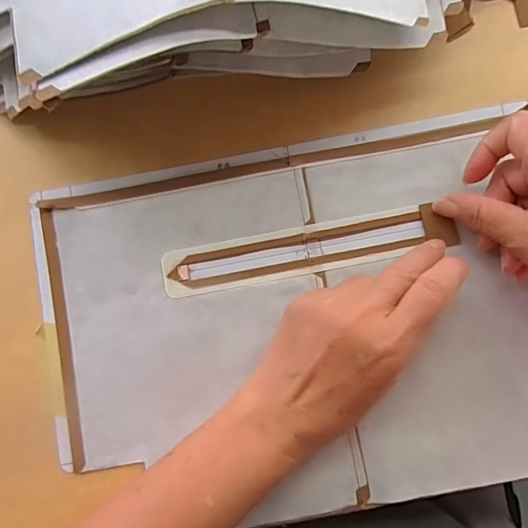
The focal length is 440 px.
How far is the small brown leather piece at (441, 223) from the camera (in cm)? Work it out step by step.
Endpoints: (419, 205), (458, 243)
Physical size ≈ 3.7 cm
Apparent size = √((458 − 419)² + (243 − 205)²) = 54 px
Depth = focal length × physical size ÷ apparent size = 440 × 3.7 ÷ 54 = 30.1 cm
